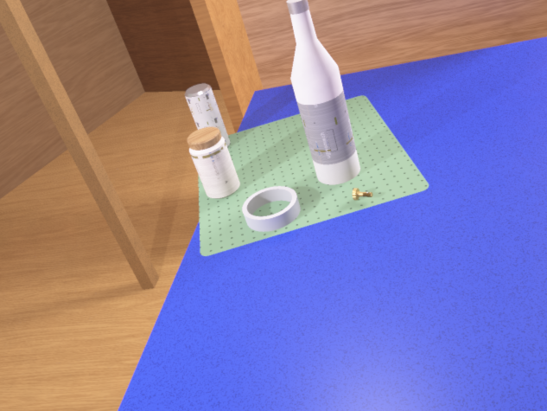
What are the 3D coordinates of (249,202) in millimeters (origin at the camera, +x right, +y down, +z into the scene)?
(-40, -6, 945)

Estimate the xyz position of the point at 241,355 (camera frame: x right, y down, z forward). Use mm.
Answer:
(-39, 183, 705)

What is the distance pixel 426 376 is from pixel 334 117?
438 mm

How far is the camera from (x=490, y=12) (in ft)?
4.329

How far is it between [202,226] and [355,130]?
356mm

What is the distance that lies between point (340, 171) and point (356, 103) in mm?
303

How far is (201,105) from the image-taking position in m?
1.119

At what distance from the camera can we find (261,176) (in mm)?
1050

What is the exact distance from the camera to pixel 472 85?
1127 mm

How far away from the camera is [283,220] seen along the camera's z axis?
896 millimetres

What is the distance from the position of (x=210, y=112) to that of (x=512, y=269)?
2.154 feet

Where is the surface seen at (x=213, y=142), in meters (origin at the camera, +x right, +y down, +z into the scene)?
(-0.101, -0.106, 0.965)

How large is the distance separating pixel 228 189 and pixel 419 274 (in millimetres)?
403

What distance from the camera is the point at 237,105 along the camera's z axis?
2188mm

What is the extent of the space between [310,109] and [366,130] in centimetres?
23.2

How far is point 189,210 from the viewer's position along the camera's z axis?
2.906m

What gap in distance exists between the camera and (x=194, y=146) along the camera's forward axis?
96.7 centimetres

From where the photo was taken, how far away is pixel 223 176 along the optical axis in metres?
0.996
